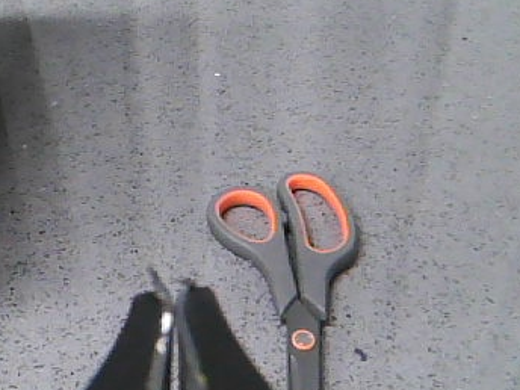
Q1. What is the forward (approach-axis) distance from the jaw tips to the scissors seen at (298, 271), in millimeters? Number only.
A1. 222

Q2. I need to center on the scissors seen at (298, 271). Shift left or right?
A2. right

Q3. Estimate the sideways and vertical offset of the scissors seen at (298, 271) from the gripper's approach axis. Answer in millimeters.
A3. right 65; down 118

